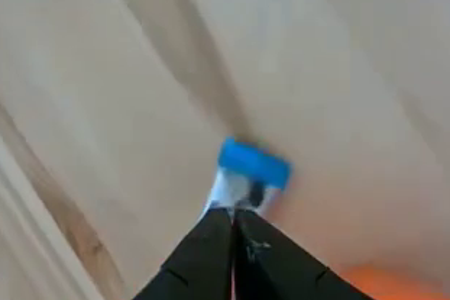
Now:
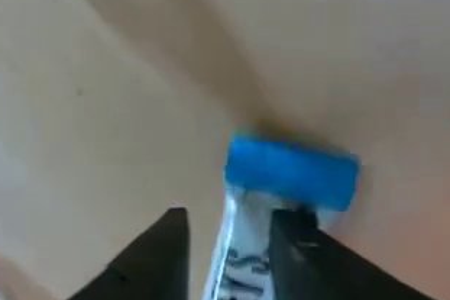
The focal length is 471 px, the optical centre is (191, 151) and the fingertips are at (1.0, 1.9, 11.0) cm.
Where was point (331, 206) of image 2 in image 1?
[275, 185]
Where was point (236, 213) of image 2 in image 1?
[221, 180]
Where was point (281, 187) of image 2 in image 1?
[249, 173]
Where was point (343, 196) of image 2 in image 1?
[282, 181]
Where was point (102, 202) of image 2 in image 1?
[146, 175]
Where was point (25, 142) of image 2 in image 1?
[108, 132]
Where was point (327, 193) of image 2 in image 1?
[274, 178]
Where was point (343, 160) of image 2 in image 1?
[284, 163]
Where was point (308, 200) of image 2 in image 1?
[263, 180]
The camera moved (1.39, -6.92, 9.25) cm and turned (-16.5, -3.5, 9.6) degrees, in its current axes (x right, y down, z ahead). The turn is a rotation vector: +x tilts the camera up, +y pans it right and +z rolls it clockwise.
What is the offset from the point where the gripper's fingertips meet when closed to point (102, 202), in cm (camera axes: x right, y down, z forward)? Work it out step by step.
Same point in image 1: (146, 175)
Lens distortion: small
Corrected for the turn = (146, 175) rotated by (16.5, 3.5, -9.6) degrees = (167, 43)
Disparity in y = 43 − 202 = -159 px
Pixels from centre = 43 − 151 = -108 px
Depth = (focal length × move down − pixels from centre × move ahead) ÷ disparity = (471 × (-6.92) − (-108) × 9.25) ÷ (-159) = (-3259.32 − (-999)) ÷ (-159) = -2260.32 ÷ (-159) = 14.2 cm
Right of the camera = (x − centre x) × depth ÷ focal length = (102 − 191) × 14.2 ÷ 471 = -2.7 cm
Down from the camera = (y − centre y) × depth ÷ focal length = (202 − 151) × 14.2 ÷ 471 = 1.5 cm
Offset = (right, down, depth) − fingertips = (-2.7, 1.5, 14.2) − (1.0, 1.9, 11.0) = (-3.7, -0.4, 3.2) cm
Would the fingertips close on that exact spot? no
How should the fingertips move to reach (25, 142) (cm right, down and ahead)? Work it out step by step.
Same point in image 1: (108, 132)
Lens distortion: small
Corrected for the turn = (108, 132) rotated by (16.5, 3.5, -9.6) degrees = (120, 5)
Disparity in y = 5 − 142 = -137 px
Pixels from centre = 5 − 151 = -146 px
Depth = (focal length × move down − pixels from centre × move ahead) ÷ disparity = (471 × (-6.92) − (-146) × 9.25) ÷ (-137) = (-3259.32 − (-1350.5)) ÷ (-137) = -1908.82 ÷ (-137) = 13.9 cm
Right of the camera = (x − centre x) × depth ÷ focal length = (25 − 191) × 13.9 ÷ 471 = -4.9 cm
Down from the camera = (y − centre y) × depth ÷ focal length = (142 − 151) × 13.9 ÷ 471 = -0.3 cm
Offset = (right, down, depth) − fingertips = (-4.9, -0.3, 13.9) − (1.0, 1.9, 11.0) = (-5.9, -2.2, 2.9) cm
Would the fingertips close on that exact spot? no
